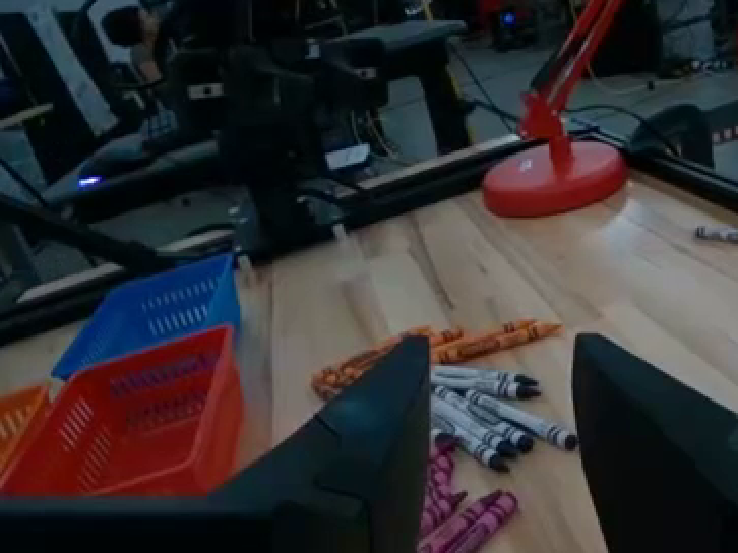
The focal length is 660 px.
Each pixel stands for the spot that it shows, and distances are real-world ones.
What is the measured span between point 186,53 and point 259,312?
0.750 feet

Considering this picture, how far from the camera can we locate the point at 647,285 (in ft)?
1.463

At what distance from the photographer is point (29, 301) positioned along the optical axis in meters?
0.783

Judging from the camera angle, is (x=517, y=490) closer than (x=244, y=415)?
Yes

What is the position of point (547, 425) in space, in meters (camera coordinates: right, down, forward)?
(0.095, 0.079, 0.343)

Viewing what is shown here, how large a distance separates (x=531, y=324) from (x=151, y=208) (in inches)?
33.44

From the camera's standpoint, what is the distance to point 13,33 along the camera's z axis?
3.324 meters

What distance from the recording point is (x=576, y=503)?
0.978 feet

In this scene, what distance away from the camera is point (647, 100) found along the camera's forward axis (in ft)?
11.735

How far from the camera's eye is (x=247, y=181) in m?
0.717

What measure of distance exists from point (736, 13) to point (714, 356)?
13.925ft

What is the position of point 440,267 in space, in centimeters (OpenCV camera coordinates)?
(6.4, -0.8, 58.2)

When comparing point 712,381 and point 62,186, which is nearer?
point 712,381

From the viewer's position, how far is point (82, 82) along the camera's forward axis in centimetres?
357.7

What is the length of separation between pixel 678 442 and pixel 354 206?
2.264 feet

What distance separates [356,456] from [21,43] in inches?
151.96

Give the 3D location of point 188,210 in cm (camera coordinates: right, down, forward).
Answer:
(-28.7, -10.7, 110.0)

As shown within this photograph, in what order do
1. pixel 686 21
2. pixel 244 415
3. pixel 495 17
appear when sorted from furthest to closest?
1. pixel 495 17
2. pixel 686 21
3. pixel 244 415

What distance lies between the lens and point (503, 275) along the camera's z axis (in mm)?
529

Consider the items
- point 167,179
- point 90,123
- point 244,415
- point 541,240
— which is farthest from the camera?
point 90,123

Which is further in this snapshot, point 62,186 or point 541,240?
point 62,186

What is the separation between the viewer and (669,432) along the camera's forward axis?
70 millimetres

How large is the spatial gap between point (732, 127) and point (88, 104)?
319.8cm
